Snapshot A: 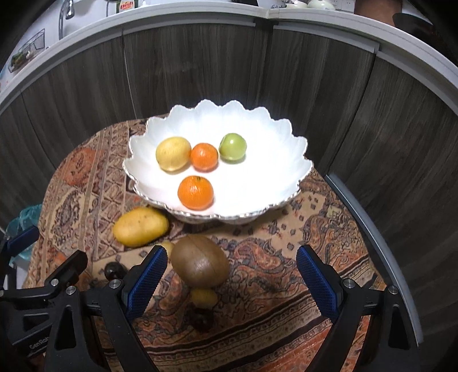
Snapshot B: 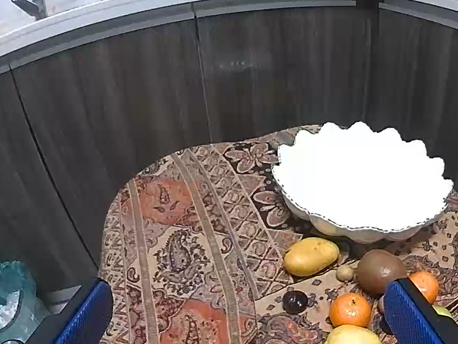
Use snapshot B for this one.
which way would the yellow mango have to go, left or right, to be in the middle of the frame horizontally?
left
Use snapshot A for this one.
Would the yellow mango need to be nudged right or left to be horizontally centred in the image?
right
